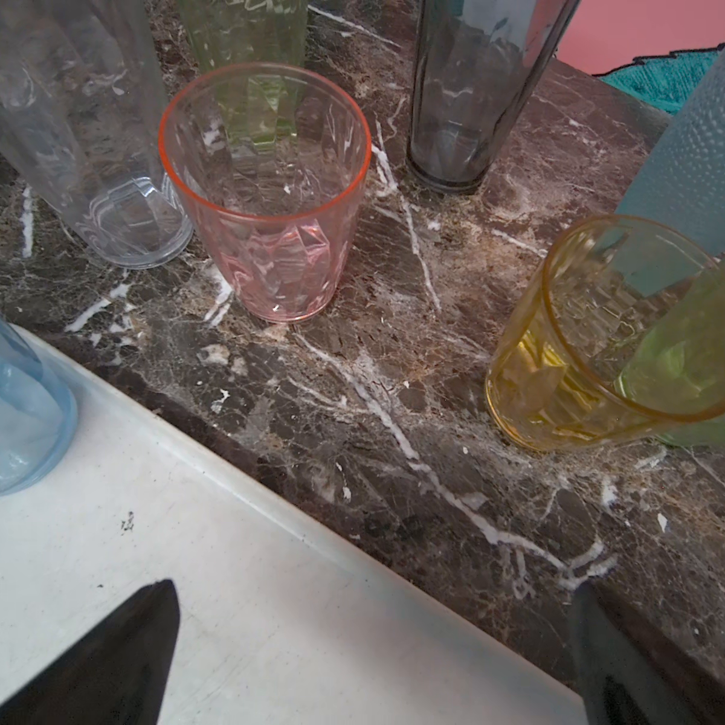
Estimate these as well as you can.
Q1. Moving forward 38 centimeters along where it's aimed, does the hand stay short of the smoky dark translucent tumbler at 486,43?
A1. No.

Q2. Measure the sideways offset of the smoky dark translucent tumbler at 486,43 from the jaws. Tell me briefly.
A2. 6 centimeters right to line up with the smoky dark translucent tumbler at 486,43.

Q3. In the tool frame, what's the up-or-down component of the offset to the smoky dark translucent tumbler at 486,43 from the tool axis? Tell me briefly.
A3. Moving 13 centimeters up aligns it.

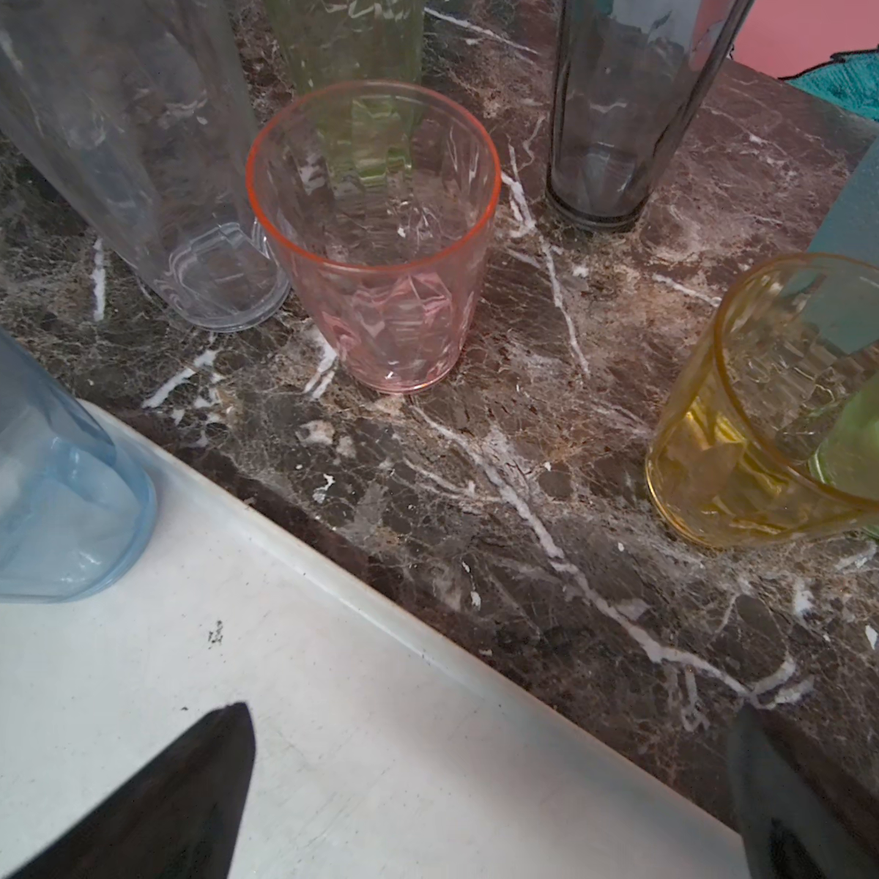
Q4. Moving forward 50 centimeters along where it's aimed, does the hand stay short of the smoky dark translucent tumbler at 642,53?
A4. No.

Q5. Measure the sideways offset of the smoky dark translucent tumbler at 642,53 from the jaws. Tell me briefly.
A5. 7 centimeters right to line up with the smoky dark translucent tumbler at 642,53.

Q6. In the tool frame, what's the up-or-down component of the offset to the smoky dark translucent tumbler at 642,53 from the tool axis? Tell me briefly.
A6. Moving 13 centimeters up aligns it.

